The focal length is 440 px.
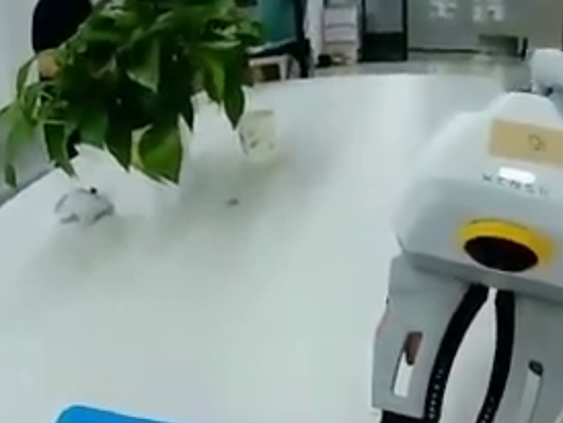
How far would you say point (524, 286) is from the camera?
13.8 cm

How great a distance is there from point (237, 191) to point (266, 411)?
41.0 cm

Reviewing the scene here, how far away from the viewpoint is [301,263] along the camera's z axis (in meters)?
0.430

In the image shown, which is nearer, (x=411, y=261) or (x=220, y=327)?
(x=411, y=261)

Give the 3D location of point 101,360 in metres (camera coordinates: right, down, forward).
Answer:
(-0.167, 0.119, 0.350)

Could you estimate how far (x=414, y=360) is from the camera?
15.6 cm

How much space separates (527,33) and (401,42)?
187.1cm

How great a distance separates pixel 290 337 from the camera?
0.333 metres

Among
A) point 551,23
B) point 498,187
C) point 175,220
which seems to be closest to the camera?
point 498,187

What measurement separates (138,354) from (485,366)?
0.918 ft

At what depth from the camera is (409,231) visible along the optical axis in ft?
0.453

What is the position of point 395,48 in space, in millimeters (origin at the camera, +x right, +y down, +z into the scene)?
(1551, -2507, 6147)

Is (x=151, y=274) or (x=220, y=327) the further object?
(x=151, y=274)

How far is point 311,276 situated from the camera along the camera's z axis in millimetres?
409

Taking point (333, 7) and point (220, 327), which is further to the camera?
point (333, 7)

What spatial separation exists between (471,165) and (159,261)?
16.99 inches

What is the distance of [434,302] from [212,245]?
36.9 centimetres

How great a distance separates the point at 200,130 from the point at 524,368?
103.7cm

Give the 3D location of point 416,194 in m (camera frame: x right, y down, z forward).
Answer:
(0.040, -0.006, 0.126)

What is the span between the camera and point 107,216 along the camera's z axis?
65.9 centimetres

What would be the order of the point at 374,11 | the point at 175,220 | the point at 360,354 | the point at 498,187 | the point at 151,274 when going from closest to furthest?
the point at 498,187, the point at 360,354, the point at 151,274, the point at 175,220, the point at 374,11

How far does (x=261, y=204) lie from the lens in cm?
58.7

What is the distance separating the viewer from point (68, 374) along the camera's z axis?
13.38 inches
